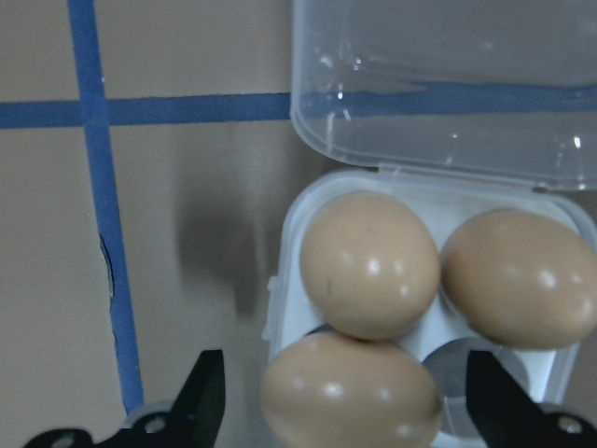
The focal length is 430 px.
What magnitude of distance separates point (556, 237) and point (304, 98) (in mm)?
95

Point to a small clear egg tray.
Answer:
(290, 281)

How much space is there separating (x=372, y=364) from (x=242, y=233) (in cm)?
7.5

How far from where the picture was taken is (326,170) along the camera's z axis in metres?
0.167

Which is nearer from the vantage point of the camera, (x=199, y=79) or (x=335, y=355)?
(x=335, y=355)

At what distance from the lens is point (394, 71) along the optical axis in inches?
6.17

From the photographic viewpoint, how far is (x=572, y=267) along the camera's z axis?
0.115 m

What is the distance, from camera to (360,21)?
0.153m

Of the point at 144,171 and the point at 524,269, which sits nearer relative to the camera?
the point at 524,269

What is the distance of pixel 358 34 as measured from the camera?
0.154 meters

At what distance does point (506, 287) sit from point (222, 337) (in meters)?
0.117

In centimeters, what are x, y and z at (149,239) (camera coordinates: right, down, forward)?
(-6.2, 0.6, 17.7)

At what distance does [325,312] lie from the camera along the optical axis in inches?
4.83

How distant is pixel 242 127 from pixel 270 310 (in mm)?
74

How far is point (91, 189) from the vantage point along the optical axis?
17.3 centimetres

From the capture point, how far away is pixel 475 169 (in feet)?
0.529

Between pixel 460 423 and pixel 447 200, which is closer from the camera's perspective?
pixel 447 200

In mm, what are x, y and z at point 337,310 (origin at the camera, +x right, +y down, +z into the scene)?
(10, 24, 119)
